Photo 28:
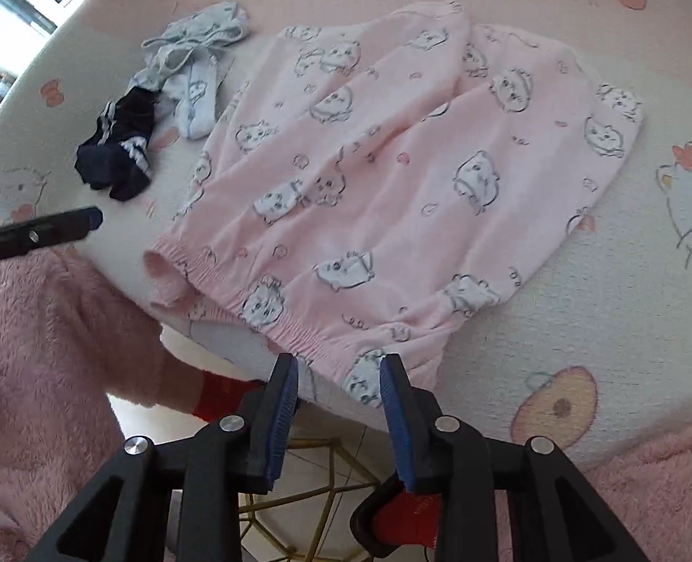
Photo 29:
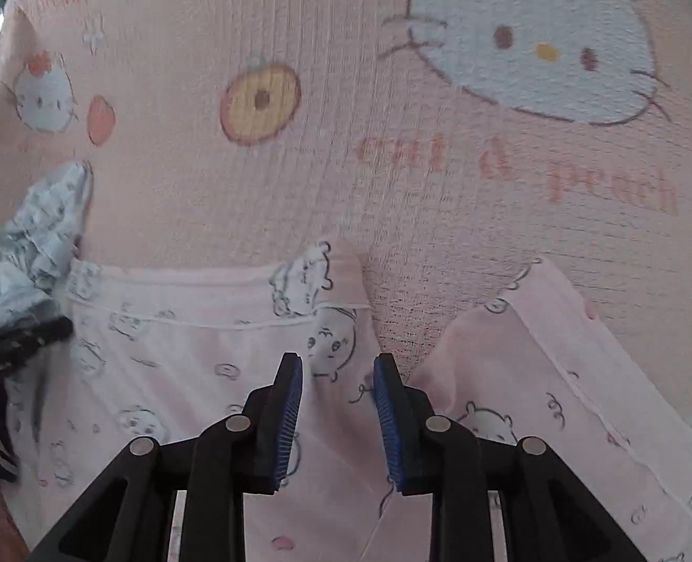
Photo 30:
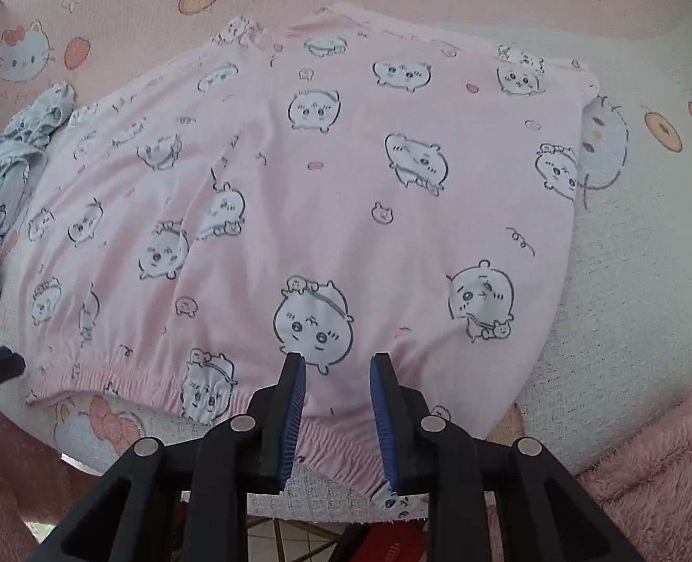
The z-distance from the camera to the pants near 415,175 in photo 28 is 235 mm.
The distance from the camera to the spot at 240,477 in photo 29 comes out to 61 mm.
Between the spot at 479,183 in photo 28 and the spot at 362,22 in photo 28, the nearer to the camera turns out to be the spot at 479,183 in photo 28.
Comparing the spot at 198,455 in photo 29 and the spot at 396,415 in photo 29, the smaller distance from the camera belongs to the spot at 198,455 in photo 29.
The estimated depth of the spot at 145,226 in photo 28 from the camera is 320 mm.
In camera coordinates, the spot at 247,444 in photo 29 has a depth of 70 mm.
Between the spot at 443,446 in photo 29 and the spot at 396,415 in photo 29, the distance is 18 mm.
